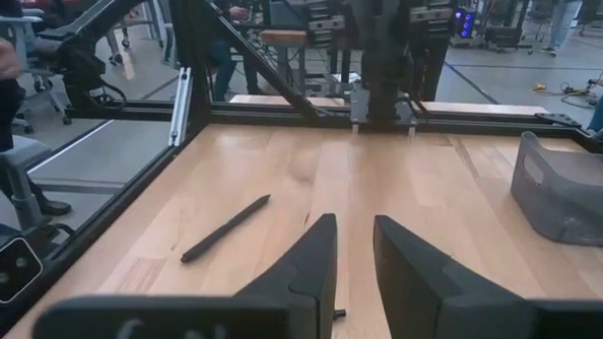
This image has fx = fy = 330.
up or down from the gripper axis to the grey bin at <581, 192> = Down.
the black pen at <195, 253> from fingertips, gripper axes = Left by 14.7 cm, down by 13.7 cm, forward by 20.0 cm.
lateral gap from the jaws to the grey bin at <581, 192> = Right by 25.5 cm.
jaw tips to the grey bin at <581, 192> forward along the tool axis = 21.7 cm.
